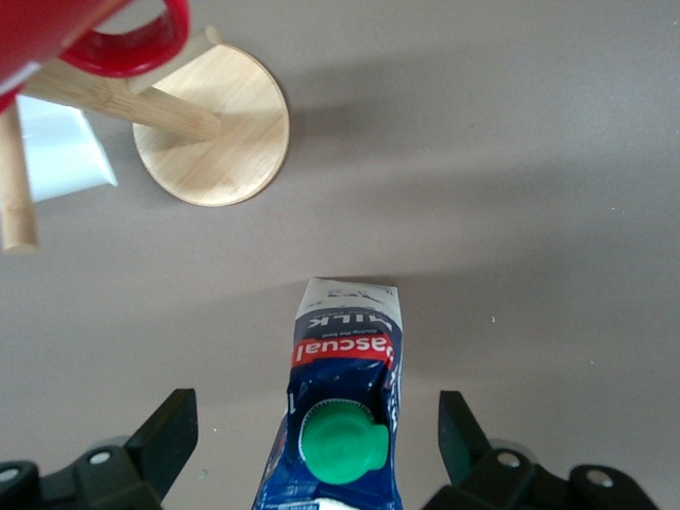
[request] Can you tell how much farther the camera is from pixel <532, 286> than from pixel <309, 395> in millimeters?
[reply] 176 mm
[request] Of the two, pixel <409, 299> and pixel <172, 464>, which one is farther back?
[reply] Pixel <409, 299>
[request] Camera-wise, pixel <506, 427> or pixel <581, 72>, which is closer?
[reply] Pixel <581, 72>
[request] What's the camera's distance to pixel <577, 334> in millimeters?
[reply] 354 mm
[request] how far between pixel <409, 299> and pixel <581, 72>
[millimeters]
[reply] 222 mm
